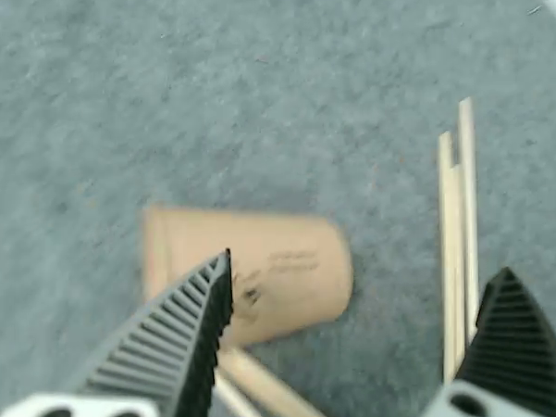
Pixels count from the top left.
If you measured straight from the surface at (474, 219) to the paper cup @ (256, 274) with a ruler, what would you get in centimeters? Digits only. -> 16.4
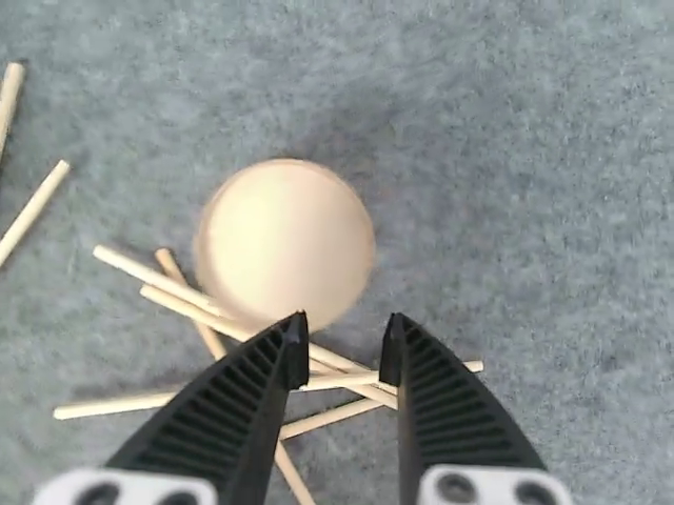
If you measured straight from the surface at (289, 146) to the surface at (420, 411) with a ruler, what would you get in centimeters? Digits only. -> 16.4
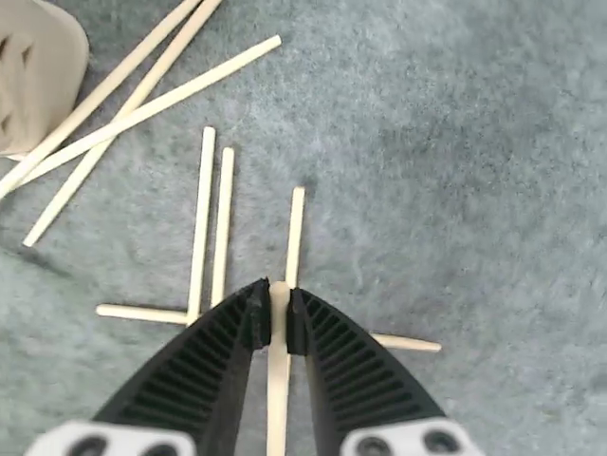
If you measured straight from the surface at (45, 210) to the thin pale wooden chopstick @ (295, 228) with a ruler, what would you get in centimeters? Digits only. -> 12.6
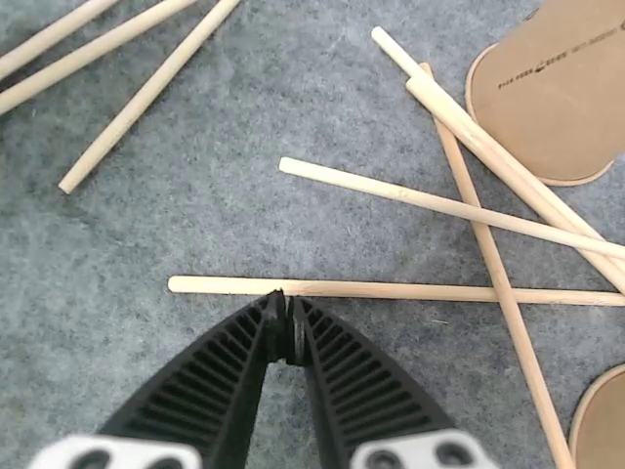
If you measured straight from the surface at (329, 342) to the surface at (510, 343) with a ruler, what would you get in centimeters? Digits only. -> 8.9
